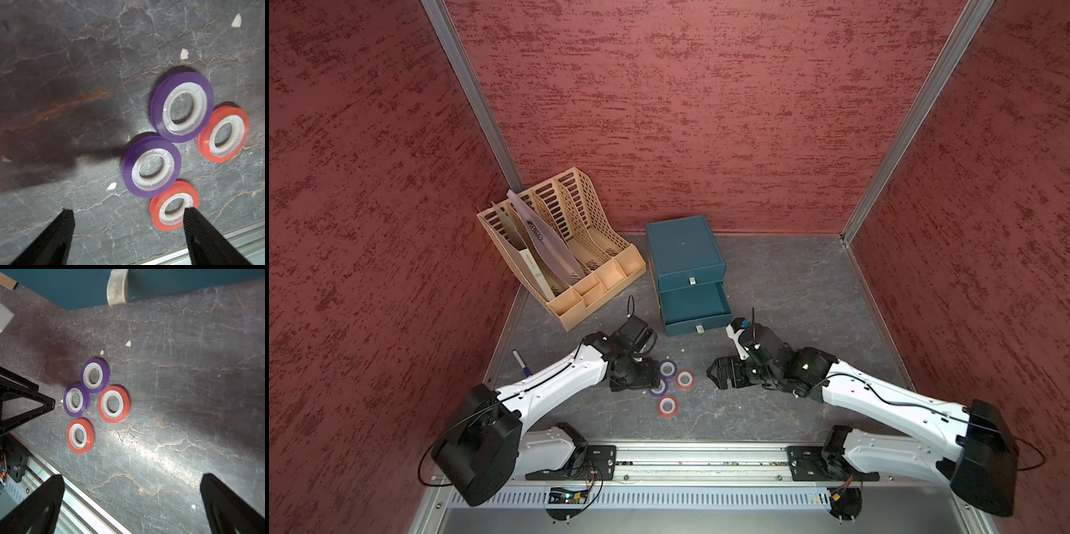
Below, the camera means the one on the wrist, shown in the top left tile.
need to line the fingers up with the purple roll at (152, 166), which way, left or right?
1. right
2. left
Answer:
1. right
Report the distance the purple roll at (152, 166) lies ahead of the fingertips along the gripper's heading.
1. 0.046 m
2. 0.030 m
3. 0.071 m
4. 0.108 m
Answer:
1. 0.046 m
